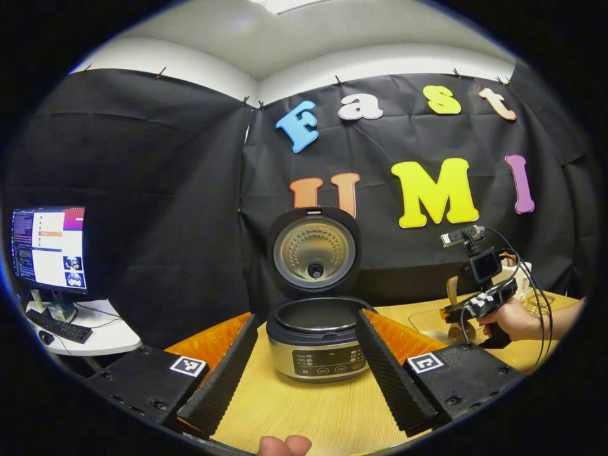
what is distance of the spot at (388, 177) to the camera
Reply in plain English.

From the viewpoint of this photo, the spot at (388, 177) is 73.1 centimeters away.

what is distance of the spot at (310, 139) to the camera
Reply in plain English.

From the viewpoint of this photo, the spot at (310, 139) is 92.1 centimeters away.

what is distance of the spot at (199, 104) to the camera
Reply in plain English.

From the viewpoint of this photo, the spot at (199, 104) is 77.5 centimeters away.

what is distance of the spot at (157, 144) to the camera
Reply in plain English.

From the viewpoint of this photo, the spot at (157, 144) is 63.6 centimeters away.

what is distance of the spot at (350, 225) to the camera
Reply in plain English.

From the viewpoint of this photo, the spot at (350, 225) is 43.2 centimeters away.

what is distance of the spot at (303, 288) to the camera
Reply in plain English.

From the viewpoint of this photo, the spot at (303, 288) is 46.2 centimeters away.

